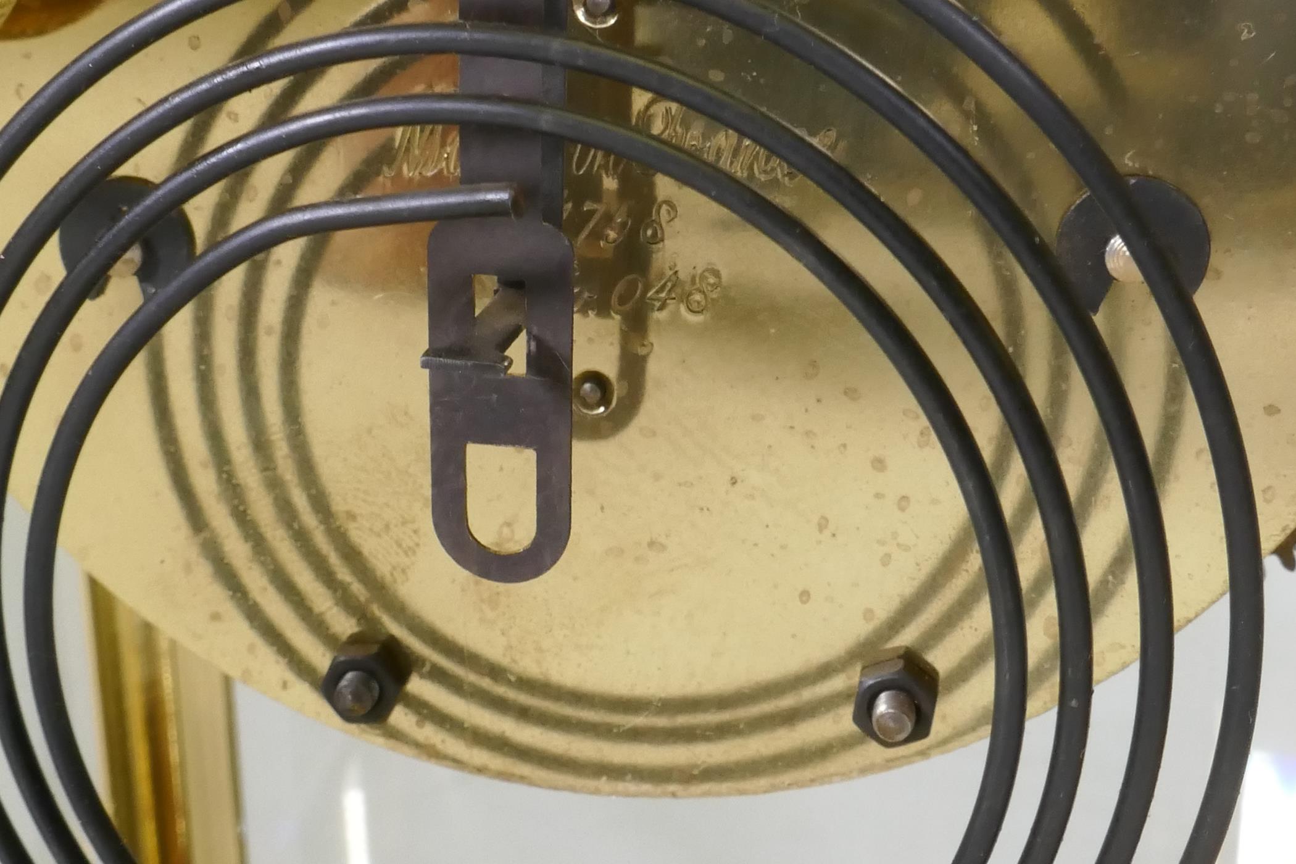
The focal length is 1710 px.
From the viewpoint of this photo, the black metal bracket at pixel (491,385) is 0.09 m away.
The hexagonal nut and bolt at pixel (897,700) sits 0.10 m from the camera.
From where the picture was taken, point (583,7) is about 0.09 m away.
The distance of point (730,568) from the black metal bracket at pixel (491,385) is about 0.02 m.
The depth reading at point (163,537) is 0.10 m.
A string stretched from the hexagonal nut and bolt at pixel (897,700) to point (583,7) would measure 0.04 m.
